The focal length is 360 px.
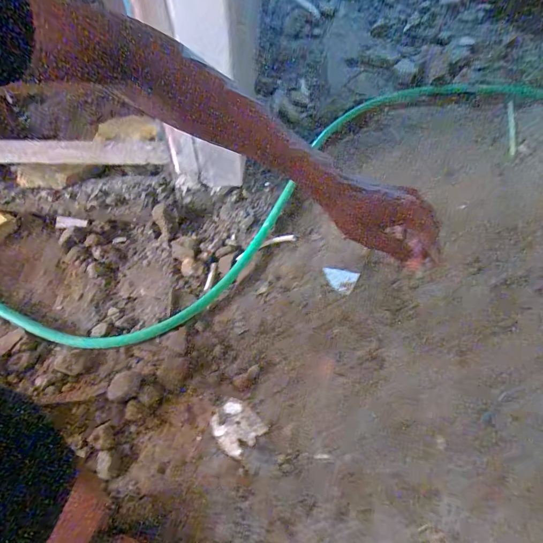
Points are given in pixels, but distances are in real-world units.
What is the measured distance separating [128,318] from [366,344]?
455 mm

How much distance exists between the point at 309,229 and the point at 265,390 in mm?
333

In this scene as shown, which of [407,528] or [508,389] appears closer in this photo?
[407,528]

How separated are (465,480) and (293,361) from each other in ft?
0.979

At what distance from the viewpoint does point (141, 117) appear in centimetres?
68.8

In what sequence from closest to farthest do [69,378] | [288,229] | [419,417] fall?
[419,417]
[69,378]
[288,229]

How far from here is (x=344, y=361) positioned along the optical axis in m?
0.632

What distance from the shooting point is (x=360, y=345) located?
64.8cm

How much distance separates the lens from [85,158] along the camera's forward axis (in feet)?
2.530

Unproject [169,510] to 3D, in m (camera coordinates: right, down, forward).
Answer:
(-0.143, 0.335, 0.512)

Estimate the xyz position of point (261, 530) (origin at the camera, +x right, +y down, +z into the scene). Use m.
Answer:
(-0.014, 0.355, 0.500)

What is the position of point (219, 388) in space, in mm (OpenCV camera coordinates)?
(-89, 200, 624)

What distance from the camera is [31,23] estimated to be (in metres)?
0.626

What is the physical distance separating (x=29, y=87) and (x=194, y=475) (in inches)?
30.07

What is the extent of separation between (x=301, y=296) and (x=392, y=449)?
29.7cm

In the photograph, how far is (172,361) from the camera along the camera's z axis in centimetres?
65.2

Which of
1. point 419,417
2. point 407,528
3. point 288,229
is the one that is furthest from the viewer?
point 288,229

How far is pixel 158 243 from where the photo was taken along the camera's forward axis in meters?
0.806

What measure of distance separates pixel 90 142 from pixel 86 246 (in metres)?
0.223

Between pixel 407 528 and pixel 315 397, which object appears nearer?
pixel 407 528

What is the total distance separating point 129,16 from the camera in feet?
1.834

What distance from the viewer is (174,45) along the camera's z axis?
1.837ft

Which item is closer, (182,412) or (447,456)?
(447,456)
